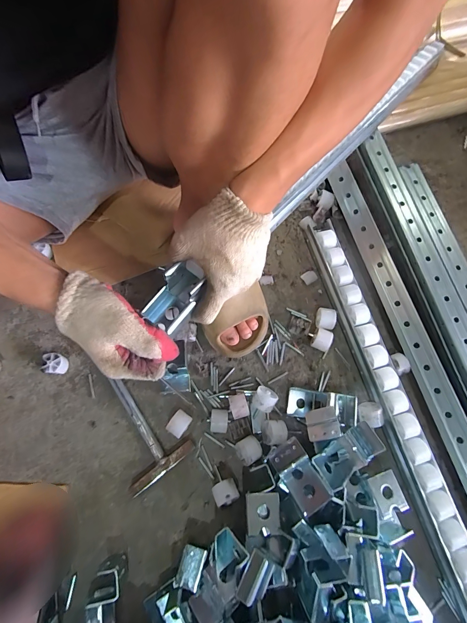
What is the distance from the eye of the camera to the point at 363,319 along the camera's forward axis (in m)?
0.503

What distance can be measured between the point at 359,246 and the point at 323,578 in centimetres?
48.4

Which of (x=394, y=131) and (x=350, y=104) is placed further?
(x=394, y=131)

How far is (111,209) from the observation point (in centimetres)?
54.3

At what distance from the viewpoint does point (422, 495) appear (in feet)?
1.390

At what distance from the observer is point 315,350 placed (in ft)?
1.678

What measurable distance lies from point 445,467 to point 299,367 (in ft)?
0.843

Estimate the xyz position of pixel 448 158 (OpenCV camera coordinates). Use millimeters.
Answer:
(471, -336, 663)

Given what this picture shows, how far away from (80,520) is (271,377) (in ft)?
1.108

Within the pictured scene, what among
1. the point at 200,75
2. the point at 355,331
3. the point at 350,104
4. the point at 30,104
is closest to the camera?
the point at 200,75

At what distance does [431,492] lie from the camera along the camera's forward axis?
16.37 inches

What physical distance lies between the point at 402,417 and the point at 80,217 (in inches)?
22.73

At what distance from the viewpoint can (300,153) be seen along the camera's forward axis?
0.278m

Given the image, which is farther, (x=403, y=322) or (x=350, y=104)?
(x=403, y=322)

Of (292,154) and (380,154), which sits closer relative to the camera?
(292,154)

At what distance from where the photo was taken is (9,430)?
0.457 m

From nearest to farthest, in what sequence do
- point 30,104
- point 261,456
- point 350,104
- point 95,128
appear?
point 350,104, point 30,104, point 95,128, point 261,456

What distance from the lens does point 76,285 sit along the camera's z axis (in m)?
0.287

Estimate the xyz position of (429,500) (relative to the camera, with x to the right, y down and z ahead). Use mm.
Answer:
(269, 259, 414)

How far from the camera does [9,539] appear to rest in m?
0.393

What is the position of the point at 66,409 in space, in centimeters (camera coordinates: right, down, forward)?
(-25.9, 15.2, 46.9)

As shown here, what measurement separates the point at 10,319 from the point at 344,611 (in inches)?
24.34

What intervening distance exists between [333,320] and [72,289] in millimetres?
384
